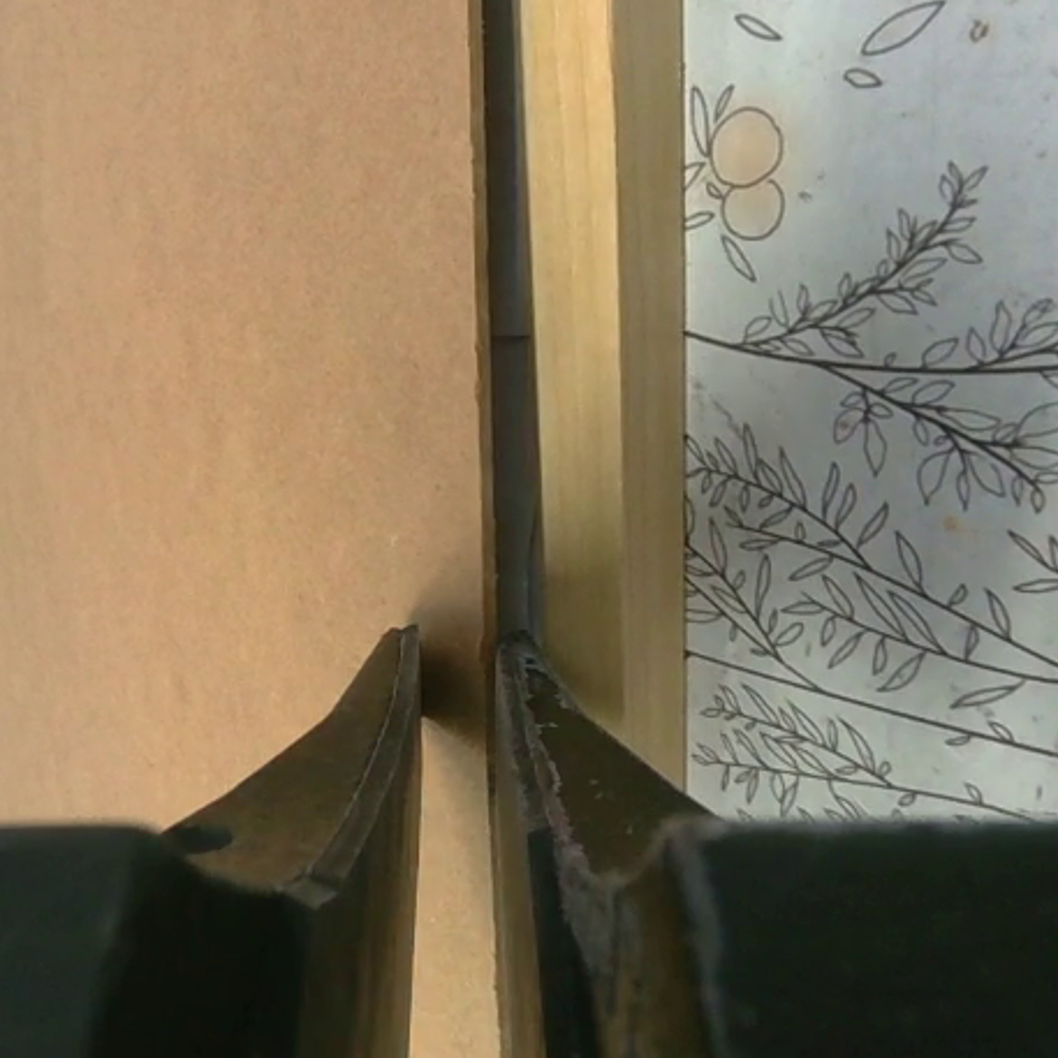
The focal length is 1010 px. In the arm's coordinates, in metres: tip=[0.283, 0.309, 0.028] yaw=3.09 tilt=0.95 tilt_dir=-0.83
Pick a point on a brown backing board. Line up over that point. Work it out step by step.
Brown backing board: at (133, 160)
Going straight down, the gripper lands at: (554, 617)
Offset right in the picture ≈ -0.103 m
Offset up in the picture ≈ 0.077 m
Picture right, in the arm's axes = (cos(yaw), sin(yaw)) = (cos(3.09), sin(3.09)) = (-0.999, 0.052)
Picture up, in the arm's axes = (-sin(yaw), cos(yaw)) = (-0.052, -0.999)
Move = offset right × picture right + offset up × picture up = -0.103 × (-0.999, 0.052) + 0.077 × (-0.052, -0.999) = (0.099, -0.082) m
Target = tip + move = (0.283, 0.309) + (0.099, -0.082) = (0.382, 0.227) m
Distance to move = √(0.099² + (-0.082)²) = 0.129 m
Lined up already (within 0.02 m)? 0.129 ≥ 0.02, so no
